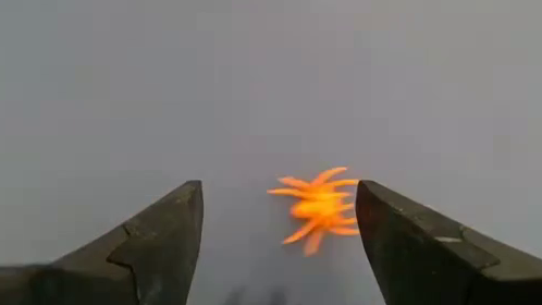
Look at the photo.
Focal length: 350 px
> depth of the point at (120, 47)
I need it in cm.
about 13.8 cm
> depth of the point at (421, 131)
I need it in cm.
about 15.2 cm
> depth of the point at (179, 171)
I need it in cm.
about 12.7 cm
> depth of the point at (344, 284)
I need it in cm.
about 12.6 cm
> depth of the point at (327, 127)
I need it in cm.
about 14.4 cm
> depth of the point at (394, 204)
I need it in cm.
about 8.9 cm
